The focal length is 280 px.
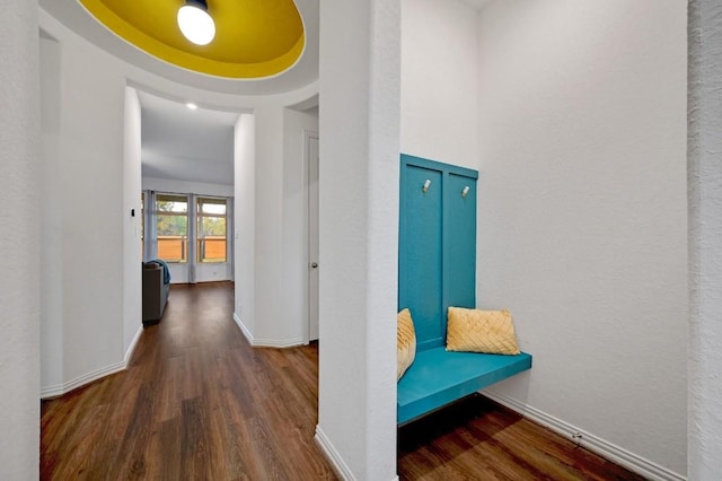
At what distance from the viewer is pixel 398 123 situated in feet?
4.08

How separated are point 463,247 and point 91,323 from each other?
304 centimetres

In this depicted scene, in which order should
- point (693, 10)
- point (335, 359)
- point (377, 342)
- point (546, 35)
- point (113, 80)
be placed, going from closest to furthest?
1. point (693, 10)
2. point (377, 342)
3. point (335, 359)
4. point (546, 35)
5. point (113, 80)

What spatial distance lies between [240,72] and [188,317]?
3499 mm

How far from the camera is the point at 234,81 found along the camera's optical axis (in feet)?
9.21

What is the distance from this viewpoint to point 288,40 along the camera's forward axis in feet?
8.13

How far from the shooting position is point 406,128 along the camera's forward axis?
1887 mm

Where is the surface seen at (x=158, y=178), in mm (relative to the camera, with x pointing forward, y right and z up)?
(7246, -5241, 1591)

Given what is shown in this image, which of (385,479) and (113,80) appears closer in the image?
(385,479)

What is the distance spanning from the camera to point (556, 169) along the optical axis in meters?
1.78

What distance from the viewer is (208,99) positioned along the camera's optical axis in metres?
2.97

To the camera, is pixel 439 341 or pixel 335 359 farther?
pixel 439 341

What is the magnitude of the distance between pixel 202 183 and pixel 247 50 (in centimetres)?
612

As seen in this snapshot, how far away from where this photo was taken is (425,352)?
6.28 ft

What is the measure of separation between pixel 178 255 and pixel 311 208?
20.5ft

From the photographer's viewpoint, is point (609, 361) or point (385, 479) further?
point (609, 361)

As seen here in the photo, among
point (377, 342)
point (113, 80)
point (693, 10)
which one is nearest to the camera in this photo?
point (693, 10)

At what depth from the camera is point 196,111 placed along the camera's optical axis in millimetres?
3377

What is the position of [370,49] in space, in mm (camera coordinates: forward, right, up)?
(1170, 40, 799)

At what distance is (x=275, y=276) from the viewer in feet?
10.2

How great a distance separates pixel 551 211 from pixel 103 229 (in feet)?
11.3

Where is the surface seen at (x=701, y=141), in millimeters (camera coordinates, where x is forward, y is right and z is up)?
(511, 620, 180)

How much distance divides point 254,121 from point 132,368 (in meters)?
2.70
